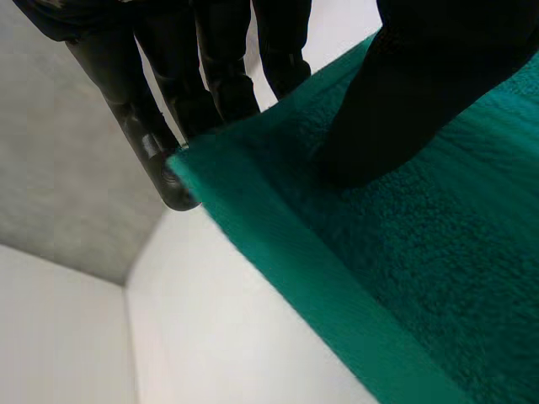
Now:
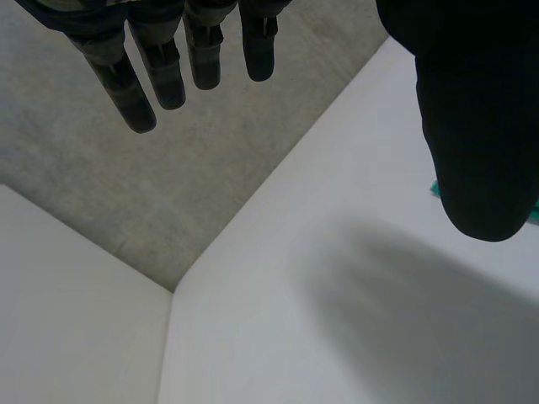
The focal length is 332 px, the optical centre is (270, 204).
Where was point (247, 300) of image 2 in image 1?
[209, 271]
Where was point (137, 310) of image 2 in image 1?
[93, 310]
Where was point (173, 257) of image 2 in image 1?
[118, 250]
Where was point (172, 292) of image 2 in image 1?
[123, 286]
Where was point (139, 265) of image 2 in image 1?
[82, 266]
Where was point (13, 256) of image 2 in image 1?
out of view
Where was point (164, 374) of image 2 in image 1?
[138, 362]
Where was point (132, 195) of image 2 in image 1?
[59, 194]
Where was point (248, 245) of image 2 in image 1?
[197, 221]
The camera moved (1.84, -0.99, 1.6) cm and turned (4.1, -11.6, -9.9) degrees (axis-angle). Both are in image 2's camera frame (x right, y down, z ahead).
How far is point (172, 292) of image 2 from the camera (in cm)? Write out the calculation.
Match in image 1: (123, 286)
Lens distortion: small
Corrected for the turn = (123, 286) rotated by (-4.1, 11.6, 9.9) degrees = (183, 285)
Shift in x = 183 - 172 = 11 px
Pixels from centre = 183 - 270 = -87 px
Depth = (focal length * move right - pixels from centre * move ahead) / shift = (332 * 1.84 - (-87) * 1.6) / 11 = (610.88 - (-139.2)) / 11 = 750.08 / 11 = 68.2 cm
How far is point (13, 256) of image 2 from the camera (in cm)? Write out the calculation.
Match in image 1: out of view, so can't triangulate
Depth ≈ 44.8 cm
